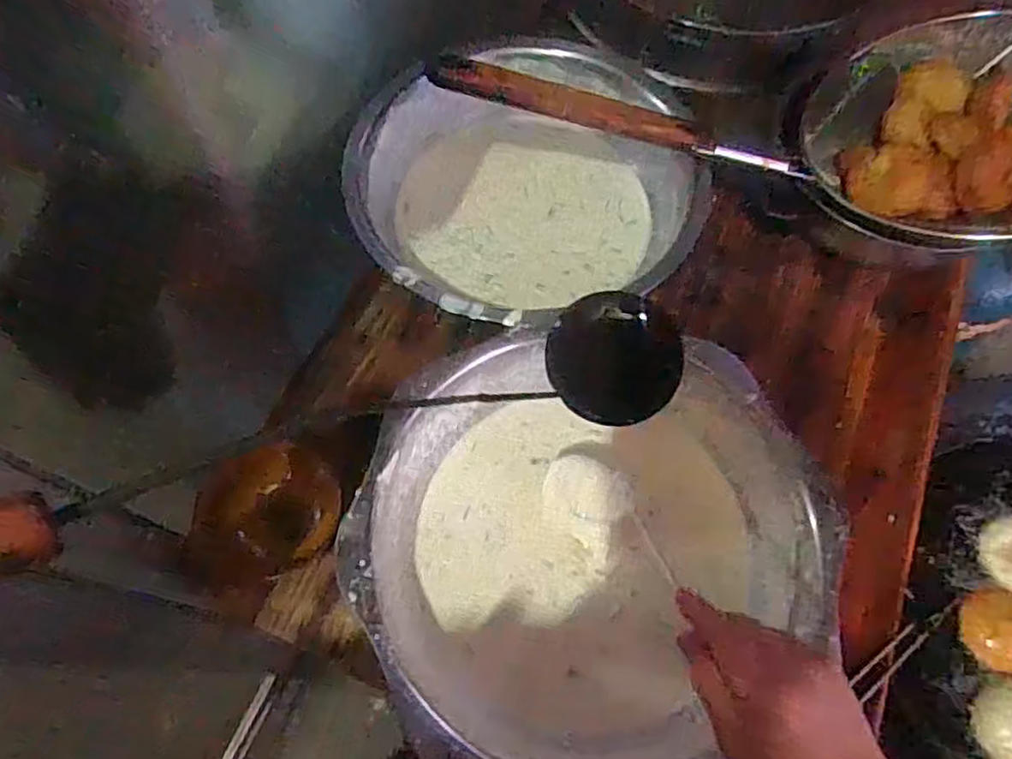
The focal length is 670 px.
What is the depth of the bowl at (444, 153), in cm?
68.1
